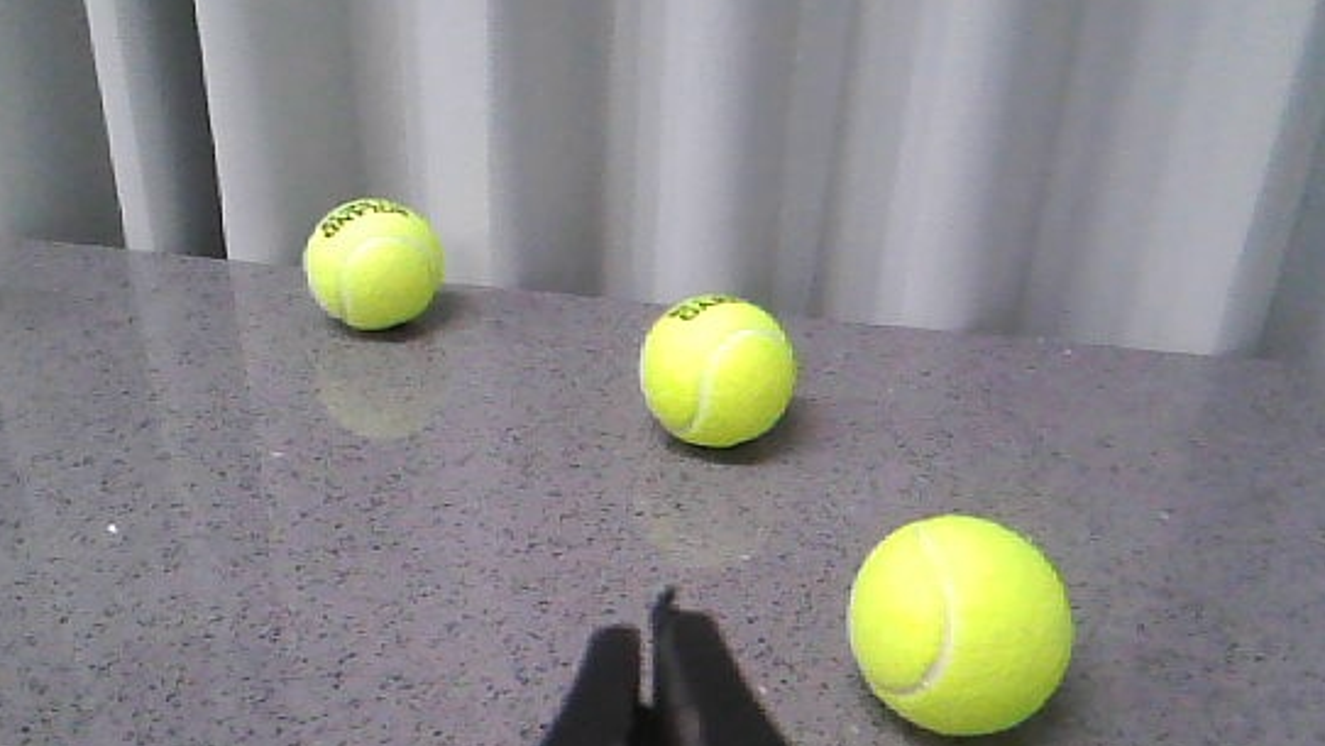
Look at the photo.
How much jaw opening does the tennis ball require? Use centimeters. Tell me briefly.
The true width of the tennis ball is 6.7 centimetres.
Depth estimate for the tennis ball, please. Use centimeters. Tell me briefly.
Along the camera's viewing axis, the tennis ball is 35.0 centimetres out.
